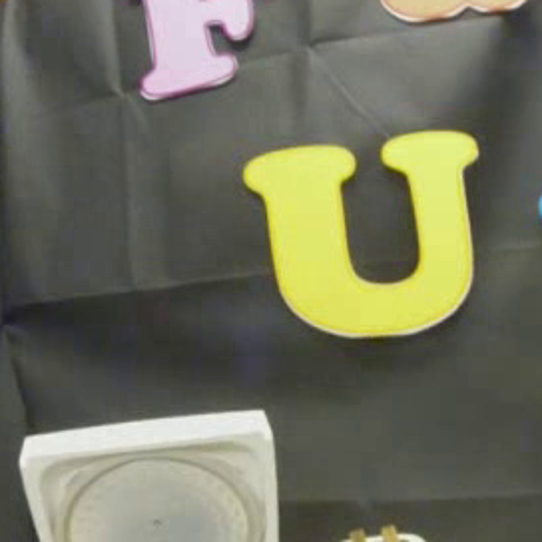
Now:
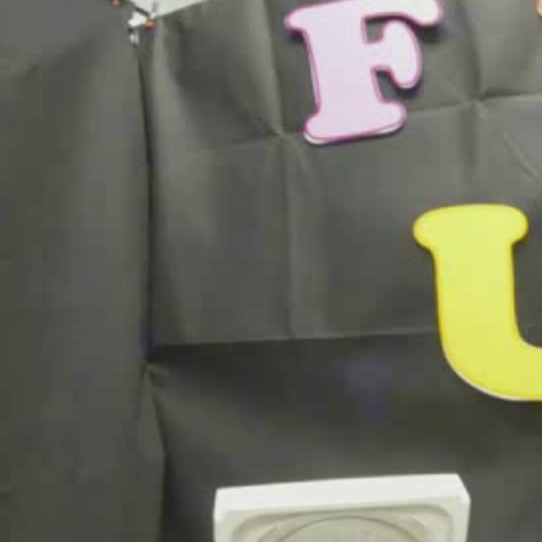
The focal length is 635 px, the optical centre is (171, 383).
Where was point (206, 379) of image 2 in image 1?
[56, 335]
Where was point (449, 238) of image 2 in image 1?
[278, 180]
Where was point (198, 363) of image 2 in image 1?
[49, 320]
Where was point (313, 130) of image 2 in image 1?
[149, 87]
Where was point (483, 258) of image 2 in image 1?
[312, 198]
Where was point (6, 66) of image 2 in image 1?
out of view
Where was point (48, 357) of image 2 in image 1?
out of view
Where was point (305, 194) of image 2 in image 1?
[143, 149]
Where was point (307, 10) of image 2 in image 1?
out of view
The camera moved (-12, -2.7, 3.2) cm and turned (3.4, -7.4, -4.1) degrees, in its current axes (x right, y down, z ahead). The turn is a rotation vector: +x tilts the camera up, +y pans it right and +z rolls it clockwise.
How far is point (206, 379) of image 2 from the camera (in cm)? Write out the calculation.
Same point in image 1: (56, 335)
Lens distortion: too large to triangulate
Depth ≈ 119.9 cm
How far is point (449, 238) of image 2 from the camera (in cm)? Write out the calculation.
Same point in image 1: (278, 180)
Lens distortion: too large to triangulate
Depth ≈ 91.2 cm
